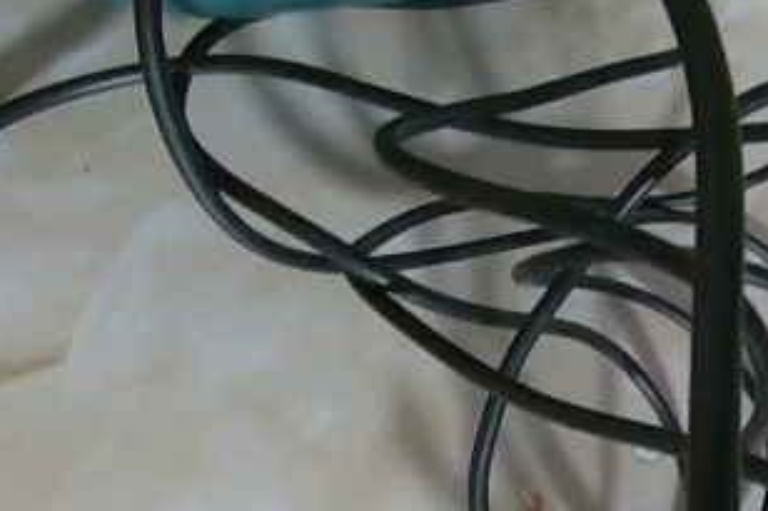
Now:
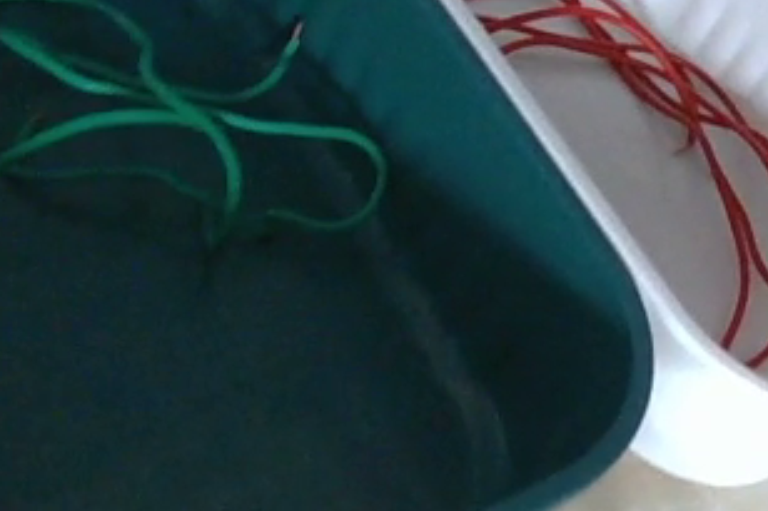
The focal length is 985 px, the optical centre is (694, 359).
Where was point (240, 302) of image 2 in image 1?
out of view
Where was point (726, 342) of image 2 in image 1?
out of view
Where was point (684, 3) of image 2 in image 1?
out of view
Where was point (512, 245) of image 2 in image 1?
out of view
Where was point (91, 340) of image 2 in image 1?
out of view
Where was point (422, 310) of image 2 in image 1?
out of view
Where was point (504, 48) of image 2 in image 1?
out of view
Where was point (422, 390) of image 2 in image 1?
out of view
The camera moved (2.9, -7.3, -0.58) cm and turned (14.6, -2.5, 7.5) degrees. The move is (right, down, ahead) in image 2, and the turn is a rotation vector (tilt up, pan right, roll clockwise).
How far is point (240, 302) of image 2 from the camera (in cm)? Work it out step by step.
Same point in image 1: out of view, so can't triangulate
Estimated depth: about 25.1 cm
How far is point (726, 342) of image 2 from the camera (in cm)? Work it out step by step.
Same point in image 1: out of view, so can't triangulate
Estimated depth: about 32.5 cm
